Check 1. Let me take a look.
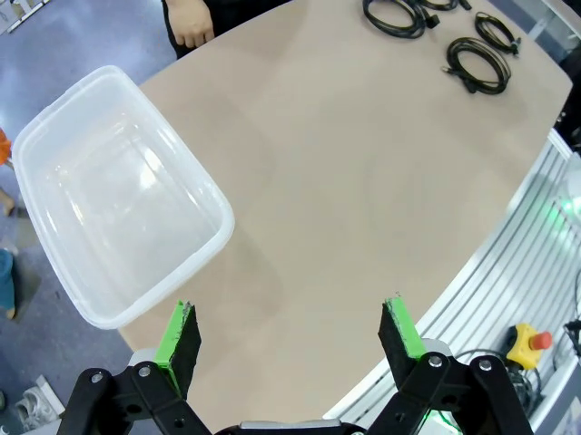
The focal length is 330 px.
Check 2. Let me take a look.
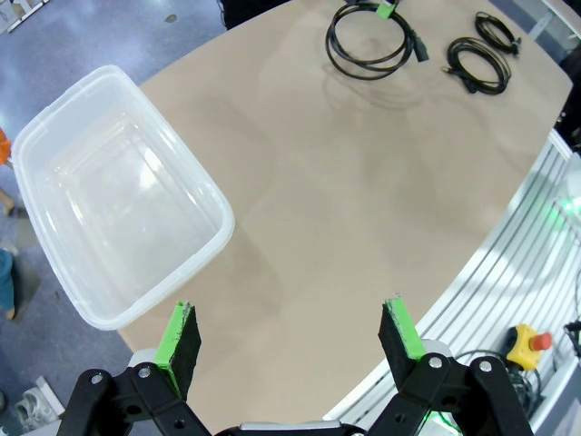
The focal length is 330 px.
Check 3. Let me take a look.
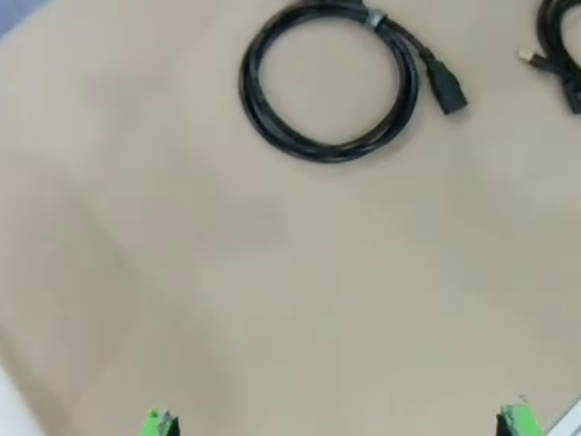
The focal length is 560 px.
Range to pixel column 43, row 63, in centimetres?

approximately 46.9 centimeters

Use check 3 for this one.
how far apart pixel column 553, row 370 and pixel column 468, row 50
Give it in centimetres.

approximately 30.0 centimeters

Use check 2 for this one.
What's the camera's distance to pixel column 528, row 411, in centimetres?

approximately 49.9 centimeters

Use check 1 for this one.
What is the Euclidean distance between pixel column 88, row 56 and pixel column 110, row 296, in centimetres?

approximately 202.6 centimeters

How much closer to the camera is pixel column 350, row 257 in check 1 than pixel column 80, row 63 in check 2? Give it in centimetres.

117.5 centimeters

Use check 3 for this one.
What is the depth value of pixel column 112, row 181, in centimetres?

approximately 44.9 centimeters

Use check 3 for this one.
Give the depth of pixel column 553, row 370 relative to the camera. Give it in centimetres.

approximately 43.0 centimeters

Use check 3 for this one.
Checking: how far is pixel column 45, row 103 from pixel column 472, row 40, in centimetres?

approximately 39.1 centimeters

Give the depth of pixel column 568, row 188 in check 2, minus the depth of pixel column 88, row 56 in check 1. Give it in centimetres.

-97.7 centimeters

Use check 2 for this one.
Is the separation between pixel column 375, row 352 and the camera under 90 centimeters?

yes

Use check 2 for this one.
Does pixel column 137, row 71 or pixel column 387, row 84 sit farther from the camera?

pixel column 137, row 71

